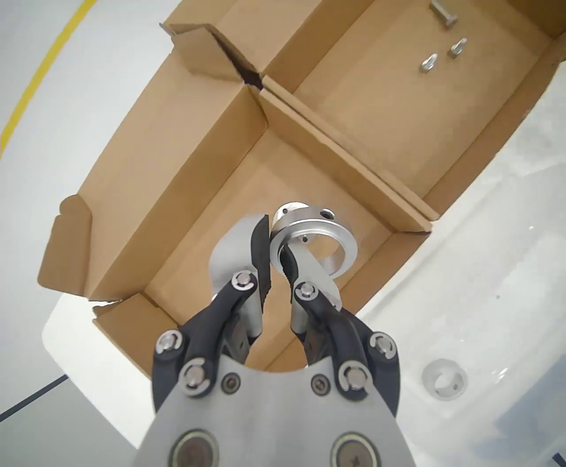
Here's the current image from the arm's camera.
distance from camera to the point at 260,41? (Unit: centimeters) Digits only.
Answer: 20.8
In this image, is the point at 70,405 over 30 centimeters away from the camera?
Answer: yes
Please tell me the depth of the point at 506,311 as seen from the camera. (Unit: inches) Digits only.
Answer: 9.3
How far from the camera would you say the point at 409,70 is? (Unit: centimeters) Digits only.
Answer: 23.9
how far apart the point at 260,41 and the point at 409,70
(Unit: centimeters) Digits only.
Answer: 17.8
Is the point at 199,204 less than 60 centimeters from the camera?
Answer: yes
